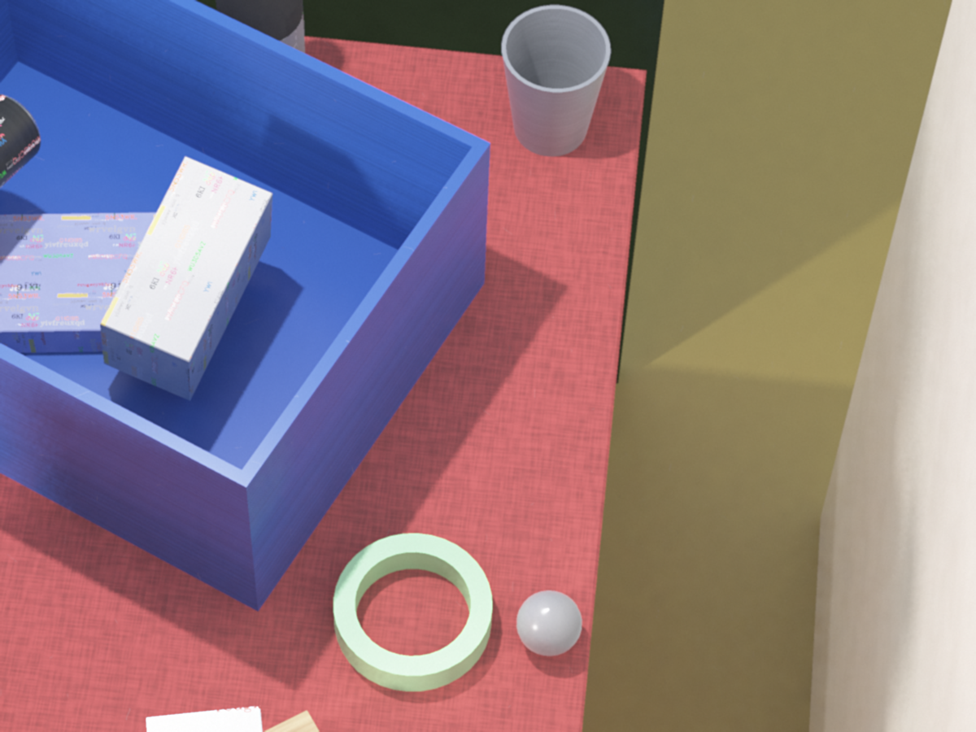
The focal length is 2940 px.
### How far is the cup near (554, 76) from me, looking through this camera? No need to be exact. Answer in a sentence.
It's 214 cm away.

### For point (209, 1) and the ball near (549, 623), which is farther from the camera? Answer in a sentence.
Point (209, 1) is deeper.

### How far is the ball near (549, 623) from point (209, 1)? No need to be exact. Answer in a sentence.
I'd say 72 cm.

### What depth does the camera see the box near (186, 278) at? No need to be exact. Tell me briefly.
194 cm.

### Are the camera and point (799, 373) more than 700 cm apart? Answer yes or no.
No.

### If I'm looking through this camera, how far away is point (376, 342)? No need to be exact. Tell me briefly.
190 cm from the camera.

### Give the depth of point (360, 367) relative to the camera. No need to be exact. Tell me briefly.
190 cm or so.

